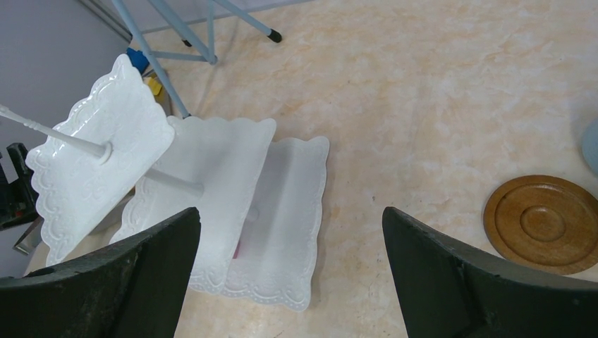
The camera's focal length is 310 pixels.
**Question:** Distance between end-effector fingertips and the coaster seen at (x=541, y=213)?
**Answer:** 13 inches

